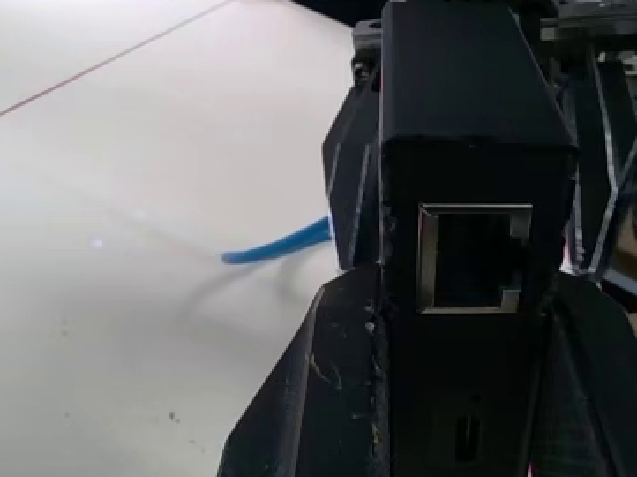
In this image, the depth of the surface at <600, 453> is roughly 0.061 meters.
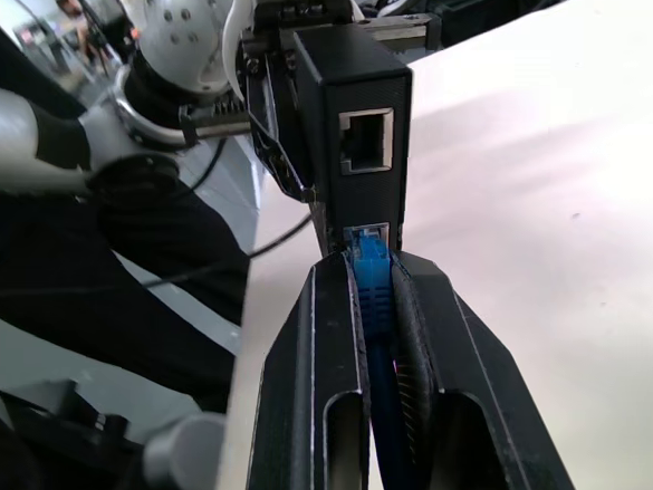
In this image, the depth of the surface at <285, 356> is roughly 0.067 meters.
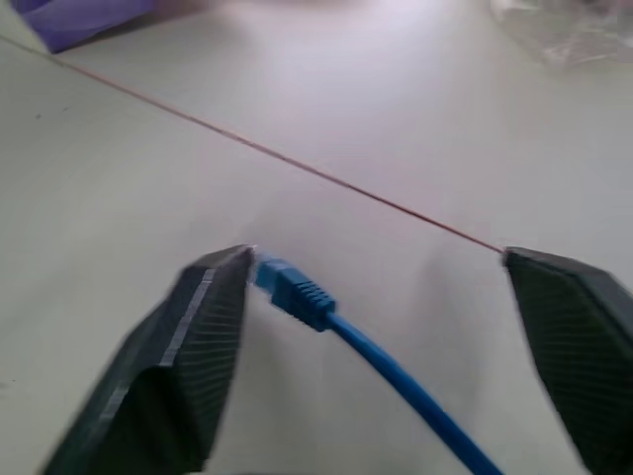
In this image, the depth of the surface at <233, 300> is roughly 0.083 meters.
